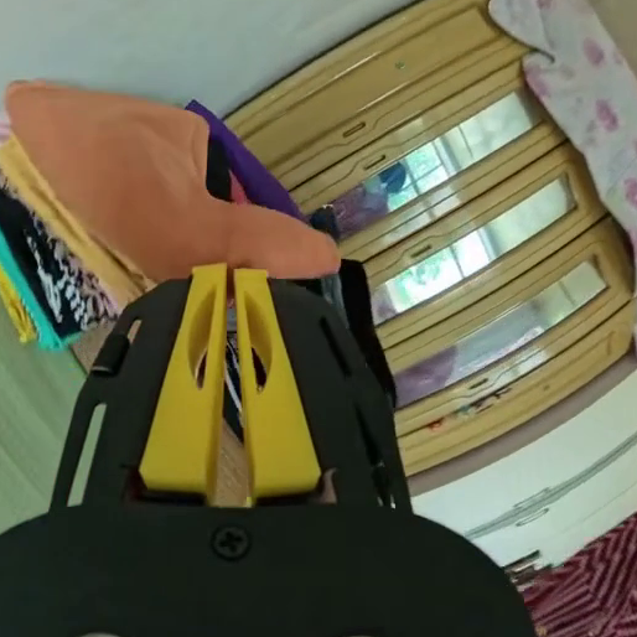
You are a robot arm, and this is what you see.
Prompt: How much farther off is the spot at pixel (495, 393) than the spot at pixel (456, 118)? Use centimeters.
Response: around 22.6 cm

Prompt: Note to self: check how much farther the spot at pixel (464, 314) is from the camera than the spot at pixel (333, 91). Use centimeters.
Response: around 20.6 cm

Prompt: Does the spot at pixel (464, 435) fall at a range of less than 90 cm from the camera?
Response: no

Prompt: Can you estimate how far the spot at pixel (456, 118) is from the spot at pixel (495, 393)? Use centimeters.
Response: around 94.2 cm

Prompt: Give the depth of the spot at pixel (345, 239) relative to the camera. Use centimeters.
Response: around 111.3 cm

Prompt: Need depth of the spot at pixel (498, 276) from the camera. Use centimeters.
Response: around 115.2 cm

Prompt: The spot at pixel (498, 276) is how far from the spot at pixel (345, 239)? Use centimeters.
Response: around 55.7 cm

